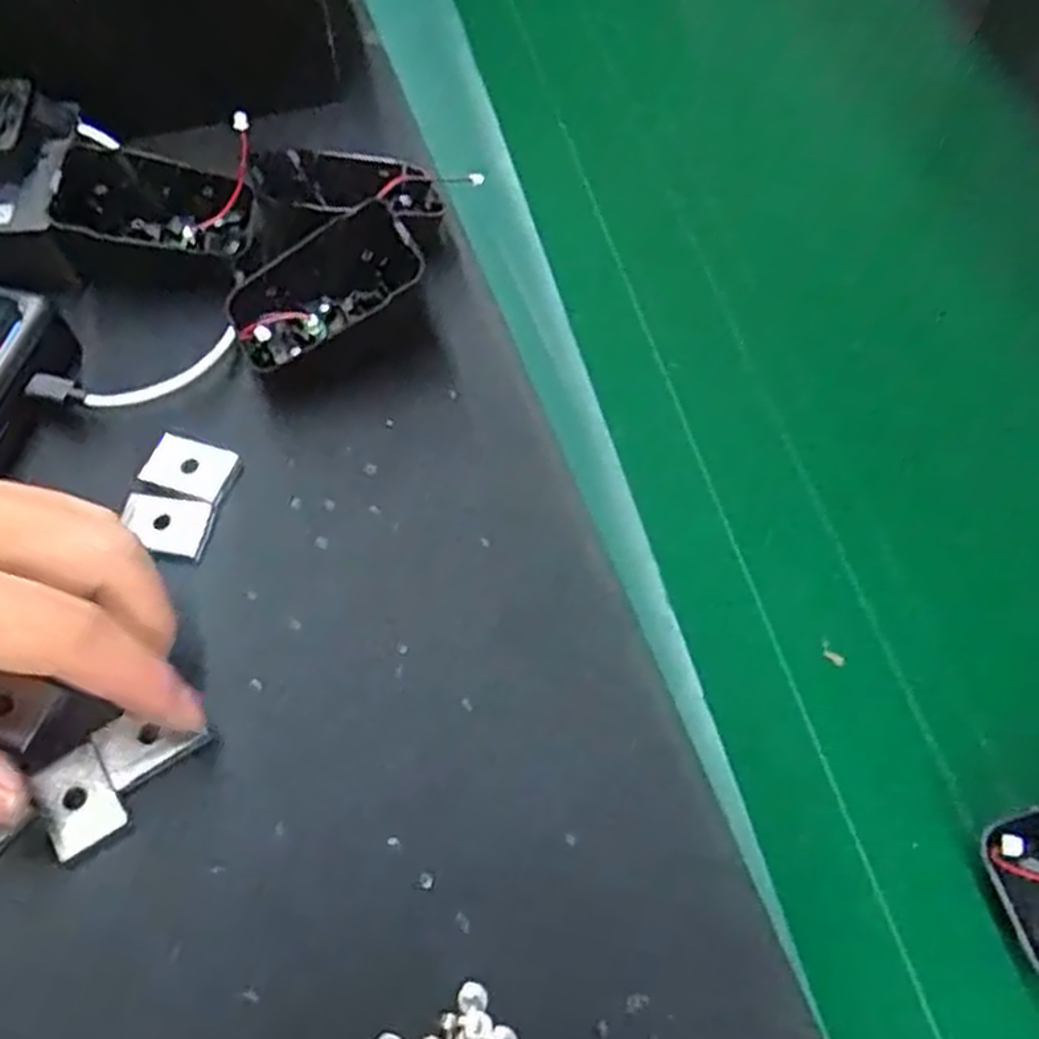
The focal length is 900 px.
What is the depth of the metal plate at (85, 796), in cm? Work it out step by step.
Edge pixels: (54, 762), (97, 846)
True size: about 2.6 cm
Size in pixels = sqrt((97 - 54)^2 + (846 - 762)^2) = 94 px
Distance = focal length * true size / size in pixels = 900 * 2.6 / 94 = 24.9 cm
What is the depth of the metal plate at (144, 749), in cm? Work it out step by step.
Edge pixels: (111, 785), (205, 727)
True size: about 3.2 cm
Size in pixels = sqrt((205 - 111)^2 + (785 - 727)^2) = 110 px
Distance = focal length * true size / size in pixels = 900 * 3.2 / 110 = 26.2 cm
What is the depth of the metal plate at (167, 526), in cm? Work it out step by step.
Edge pixels: (121, 517), (210, 532)
True size: about 3.0 cm
Size in pixels = sqrt((210 - 121)^2 + (532 - 517)^2) = 90 px
Distance = focal length * true size / size in pixels = 900 * 3.0 / 90 = 30.0 cm
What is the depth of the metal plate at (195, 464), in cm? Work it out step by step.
Edge pixels: (149, 456), (231, 481)
True size: about 2.9 cm
Size in pixels = sqrt((231 - 149)^2 + (481 - 456)^2) = 86 px
Distance = focal length * true size / size in pixels = 900 * 2.9 / 86 = 30.3 cm
